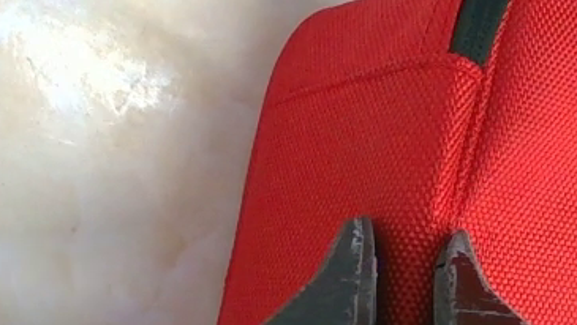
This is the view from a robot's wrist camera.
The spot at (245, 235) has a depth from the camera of 7.3 in.
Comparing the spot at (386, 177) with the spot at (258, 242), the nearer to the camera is the spot at (386, 177).
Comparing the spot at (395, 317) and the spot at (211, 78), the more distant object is the spot at (211, 78).
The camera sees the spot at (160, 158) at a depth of 7.7 in.
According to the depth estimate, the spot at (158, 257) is 7.6 in from the camera.
